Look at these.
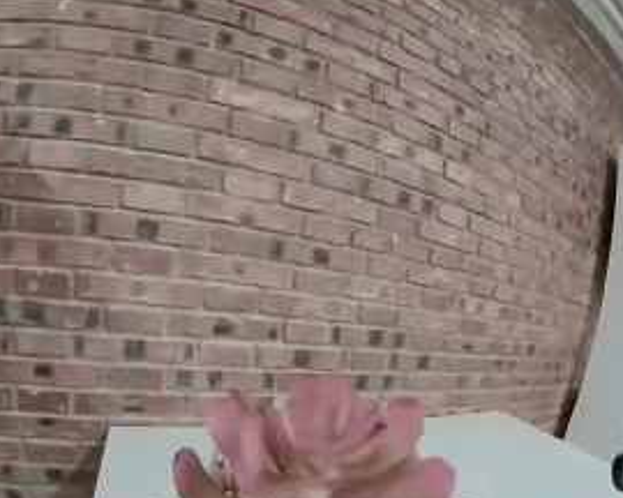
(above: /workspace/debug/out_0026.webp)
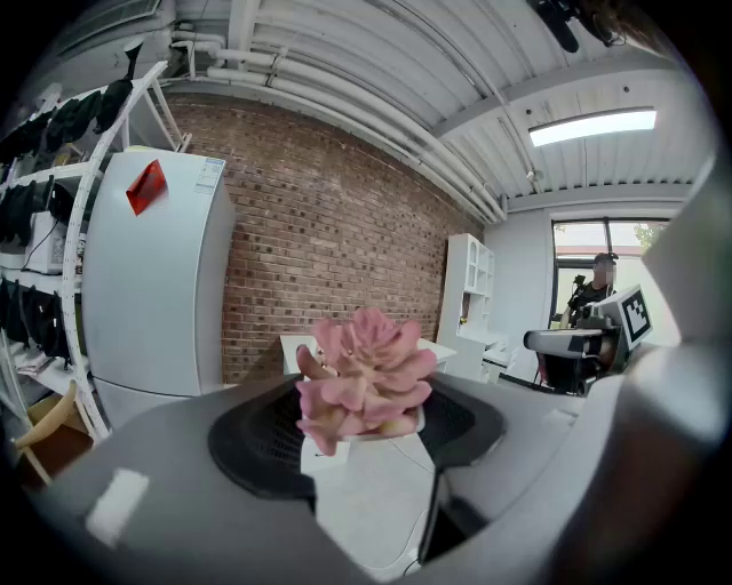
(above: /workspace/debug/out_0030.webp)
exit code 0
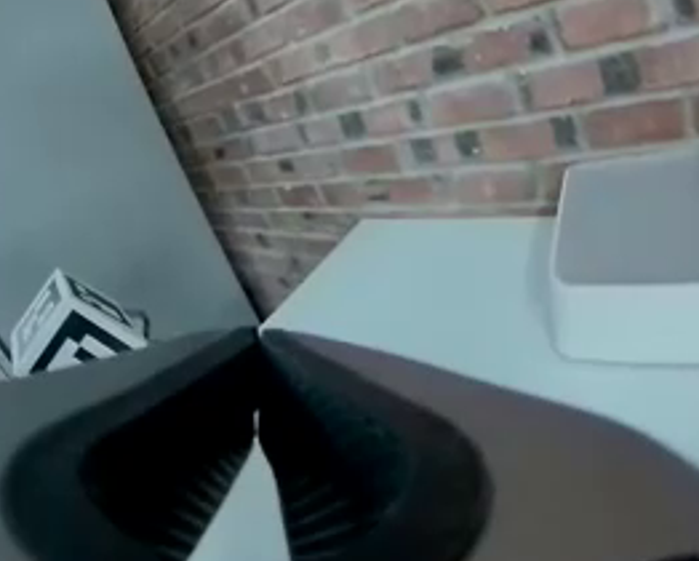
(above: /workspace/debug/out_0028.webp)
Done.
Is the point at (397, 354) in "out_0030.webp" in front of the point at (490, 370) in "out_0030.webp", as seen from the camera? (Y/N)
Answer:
Y.
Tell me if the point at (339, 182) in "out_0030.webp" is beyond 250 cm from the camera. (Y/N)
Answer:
N.
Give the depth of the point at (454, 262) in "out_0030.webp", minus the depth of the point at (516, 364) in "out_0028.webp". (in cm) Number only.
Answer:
153.8
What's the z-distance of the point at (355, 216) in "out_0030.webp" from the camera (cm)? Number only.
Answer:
137.4
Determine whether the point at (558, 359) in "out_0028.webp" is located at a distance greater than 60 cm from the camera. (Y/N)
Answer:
N.
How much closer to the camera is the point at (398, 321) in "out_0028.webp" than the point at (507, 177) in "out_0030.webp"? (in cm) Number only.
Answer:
137.4
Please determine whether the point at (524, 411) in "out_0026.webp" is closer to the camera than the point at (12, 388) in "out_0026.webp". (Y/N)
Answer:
N.
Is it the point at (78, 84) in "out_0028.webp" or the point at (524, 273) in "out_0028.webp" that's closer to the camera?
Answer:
point at (524, 273) in "out_0028.webp"
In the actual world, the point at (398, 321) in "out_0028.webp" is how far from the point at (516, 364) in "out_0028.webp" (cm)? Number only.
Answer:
14.2
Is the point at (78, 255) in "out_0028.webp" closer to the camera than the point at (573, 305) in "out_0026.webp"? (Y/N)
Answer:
Y.
